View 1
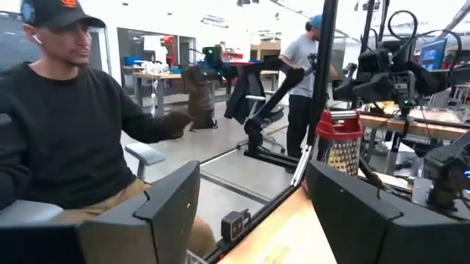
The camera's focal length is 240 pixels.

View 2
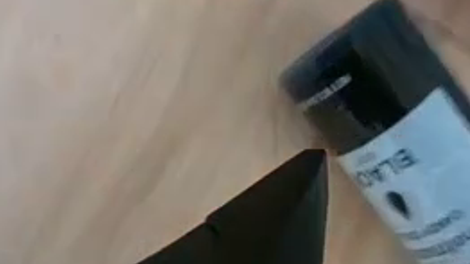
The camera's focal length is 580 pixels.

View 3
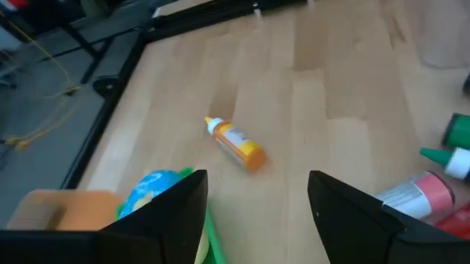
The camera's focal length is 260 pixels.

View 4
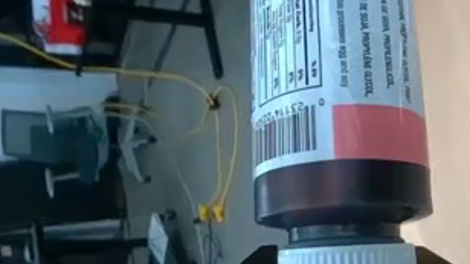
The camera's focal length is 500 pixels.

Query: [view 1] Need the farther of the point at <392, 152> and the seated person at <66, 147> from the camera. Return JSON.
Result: {"result": "point at <392, 152>"}
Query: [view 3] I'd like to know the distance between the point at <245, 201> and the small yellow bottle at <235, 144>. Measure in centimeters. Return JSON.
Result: {"result_cm": 7}
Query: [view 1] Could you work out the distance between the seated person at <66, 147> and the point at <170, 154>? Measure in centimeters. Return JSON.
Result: {"result_cm": 241}
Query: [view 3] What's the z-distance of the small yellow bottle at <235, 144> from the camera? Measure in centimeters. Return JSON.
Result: {"result_cm": 33}
